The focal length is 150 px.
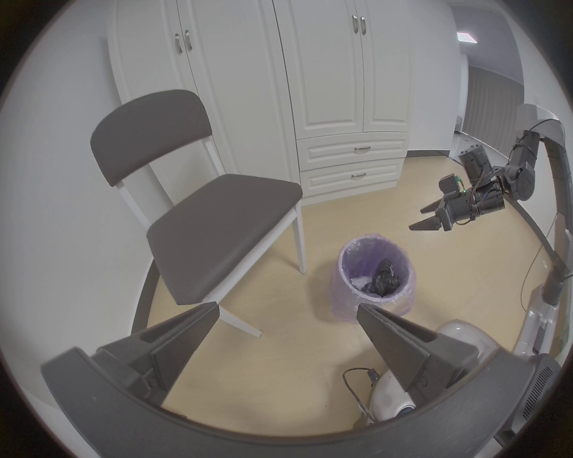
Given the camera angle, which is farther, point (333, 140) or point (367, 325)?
point (333, 140)

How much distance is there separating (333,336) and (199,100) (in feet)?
3.182

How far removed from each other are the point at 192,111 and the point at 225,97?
24.1cm

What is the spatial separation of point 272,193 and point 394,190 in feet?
3.694

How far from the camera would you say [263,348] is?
0.489 metres

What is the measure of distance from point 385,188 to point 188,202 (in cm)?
127.2

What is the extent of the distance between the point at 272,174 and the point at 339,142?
41.9cm

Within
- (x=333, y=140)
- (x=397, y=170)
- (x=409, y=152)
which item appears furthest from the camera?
(x=409, y=152)

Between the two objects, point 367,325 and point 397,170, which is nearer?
point 367,325

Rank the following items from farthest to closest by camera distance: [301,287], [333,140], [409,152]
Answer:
[409,152] > [333,140] > [301,287]

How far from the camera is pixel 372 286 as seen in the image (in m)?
0.458

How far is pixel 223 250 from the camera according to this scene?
0.278 metres

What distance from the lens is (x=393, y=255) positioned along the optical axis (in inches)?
17.49

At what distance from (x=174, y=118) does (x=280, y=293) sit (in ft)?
2.516

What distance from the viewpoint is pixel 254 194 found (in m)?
0.400

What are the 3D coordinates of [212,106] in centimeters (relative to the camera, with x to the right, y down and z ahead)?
(-32.8, -55.8, 54.2)

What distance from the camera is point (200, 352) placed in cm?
48.5

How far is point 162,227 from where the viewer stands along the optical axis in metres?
0.370

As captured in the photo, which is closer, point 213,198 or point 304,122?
point 213,198

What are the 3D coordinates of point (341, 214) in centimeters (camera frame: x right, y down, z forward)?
(35.0, -9.8, 93.9)

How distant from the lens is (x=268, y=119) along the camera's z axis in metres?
0.637

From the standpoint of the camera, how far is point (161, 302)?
0.662 meters

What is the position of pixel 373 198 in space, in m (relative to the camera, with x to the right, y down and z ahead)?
(0.628, -0.224, 1.005)
